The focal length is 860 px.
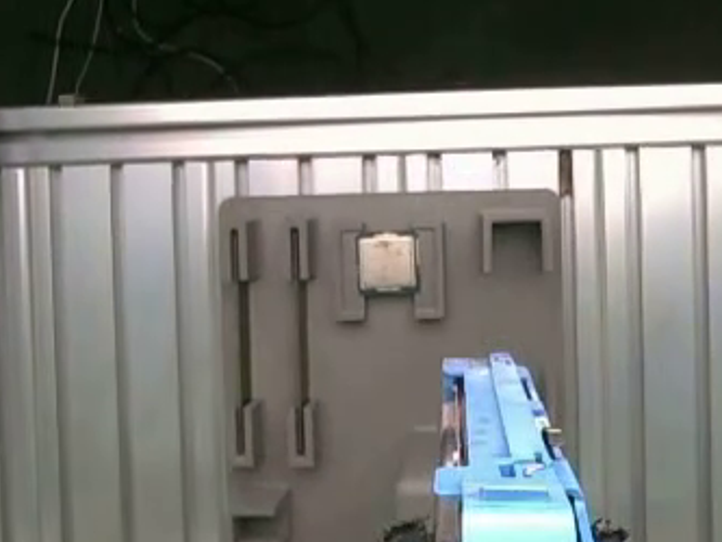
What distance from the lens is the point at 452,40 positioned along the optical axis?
132.4 centimetres

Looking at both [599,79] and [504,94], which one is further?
[599,79]

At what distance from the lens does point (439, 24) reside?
1326 mm

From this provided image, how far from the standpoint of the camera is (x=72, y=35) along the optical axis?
143.1 centimetres

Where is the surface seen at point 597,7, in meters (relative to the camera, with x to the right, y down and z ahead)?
(0.367, -0.410, 1.288)

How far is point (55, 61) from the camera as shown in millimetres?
1438

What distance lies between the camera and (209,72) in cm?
139.2

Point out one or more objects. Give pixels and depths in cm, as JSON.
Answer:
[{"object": "grey fixture plate", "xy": [315, 352], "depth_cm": 52.9}, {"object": "small chip", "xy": [387, 263], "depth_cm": 50.7}]

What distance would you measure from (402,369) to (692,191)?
20.5 centimetres

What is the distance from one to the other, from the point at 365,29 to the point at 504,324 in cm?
93.4

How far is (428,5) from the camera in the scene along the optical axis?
4.350 feet

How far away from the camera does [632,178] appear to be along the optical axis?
503mm

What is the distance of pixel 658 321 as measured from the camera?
1.660ft

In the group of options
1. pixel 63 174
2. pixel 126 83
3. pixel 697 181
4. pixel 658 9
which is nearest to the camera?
pixel 697 181

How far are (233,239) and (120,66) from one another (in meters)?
1.01

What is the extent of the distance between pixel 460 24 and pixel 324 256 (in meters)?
0.90

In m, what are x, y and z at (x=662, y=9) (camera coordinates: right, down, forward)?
(0.467, -0.405, 1.274)

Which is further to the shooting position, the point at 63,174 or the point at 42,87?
the point at 42,87
